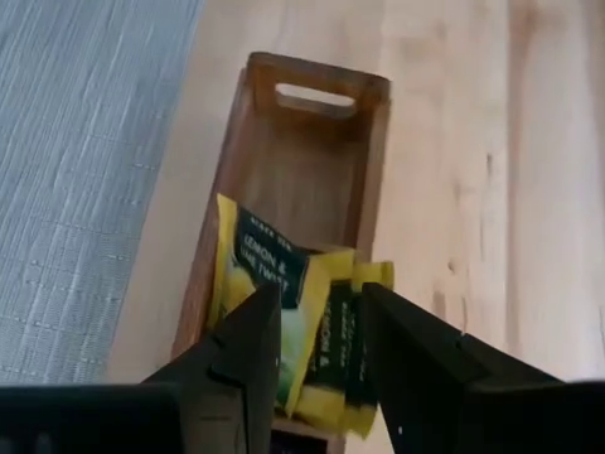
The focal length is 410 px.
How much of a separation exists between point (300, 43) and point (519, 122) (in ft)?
0.503

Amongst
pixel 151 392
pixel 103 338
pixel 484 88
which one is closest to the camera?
pixel 151 392

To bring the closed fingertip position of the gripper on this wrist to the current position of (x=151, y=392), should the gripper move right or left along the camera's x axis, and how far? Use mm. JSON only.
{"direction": "left", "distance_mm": 19}

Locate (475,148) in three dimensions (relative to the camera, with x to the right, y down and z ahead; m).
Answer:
(0.111, -0.050, 0.264)

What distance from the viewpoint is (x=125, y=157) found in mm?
235

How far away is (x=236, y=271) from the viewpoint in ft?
0.572

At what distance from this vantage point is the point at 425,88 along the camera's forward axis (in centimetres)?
27.0

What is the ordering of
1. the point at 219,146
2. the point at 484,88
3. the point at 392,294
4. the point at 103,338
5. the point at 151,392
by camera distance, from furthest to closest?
the point at 484,88 > the point at 219,146 > the point at 103,338 > the point at 392,294 > the point at 151,392

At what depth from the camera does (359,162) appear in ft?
0.736

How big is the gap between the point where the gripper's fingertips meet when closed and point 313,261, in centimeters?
5.9

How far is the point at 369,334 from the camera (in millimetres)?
96

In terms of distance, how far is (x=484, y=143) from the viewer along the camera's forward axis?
26.5cm

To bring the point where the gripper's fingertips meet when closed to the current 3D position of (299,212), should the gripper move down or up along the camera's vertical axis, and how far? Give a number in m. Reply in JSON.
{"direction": "up", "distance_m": 0.027}

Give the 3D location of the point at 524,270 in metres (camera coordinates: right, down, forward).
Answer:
(0.133, 0.026, 0.248)

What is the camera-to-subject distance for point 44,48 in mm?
245

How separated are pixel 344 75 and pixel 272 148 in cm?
6.5

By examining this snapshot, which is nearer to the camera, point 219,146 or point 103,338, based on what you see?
point 103,338

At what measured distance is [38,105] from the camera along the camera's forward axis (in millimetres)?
236

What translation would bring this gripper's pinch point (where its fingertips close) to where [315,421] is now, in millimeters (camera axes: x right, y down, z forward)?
(-2, 56, 47)

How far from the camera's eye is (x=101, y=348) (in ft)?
0.689

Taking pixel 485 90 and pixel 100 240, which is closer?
pixel 100 240

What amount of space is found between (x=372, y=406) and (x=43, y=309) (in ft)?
0.580

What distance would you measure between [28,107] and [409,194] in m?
0.235

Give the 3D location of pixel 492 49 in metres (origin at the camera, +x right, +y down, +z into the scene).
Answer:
(0.130, -0.122, 0.283)

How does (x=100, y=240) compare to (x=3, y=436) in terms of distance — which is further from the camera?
(x=100, y=240)

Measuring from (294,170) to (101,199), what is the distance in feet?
0.367

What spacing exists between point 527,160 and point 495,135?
2.6 centimetres
